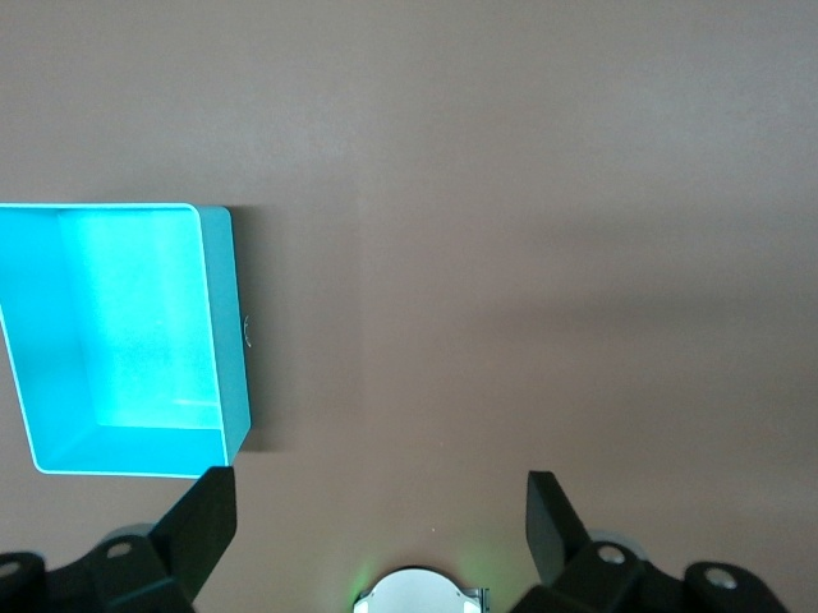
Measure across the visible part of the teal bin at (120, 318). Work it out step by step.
True size: about 32.8 cm
Edges: (124, 205), (126, 474)
Apparent size = sqrt((126 - 124)^2 + (474 - 205)^2) = 269 px
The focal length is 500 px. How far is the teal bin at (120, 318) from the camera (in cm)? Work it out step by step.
Distance from the camera = focal length * true size / apparent size = 500 * 32.8 / 269 = 61.0 cm
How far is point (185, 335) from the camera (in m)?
0.65
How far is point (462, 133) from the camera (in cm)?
56.6
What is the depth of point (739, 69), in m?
0.54
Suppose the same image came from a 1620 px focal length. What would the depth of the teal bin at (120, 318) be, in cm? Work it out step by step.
Distance from the camera = focal length * true size / apparent size = 1620 * 32.8 / 269 = 197.5 cm
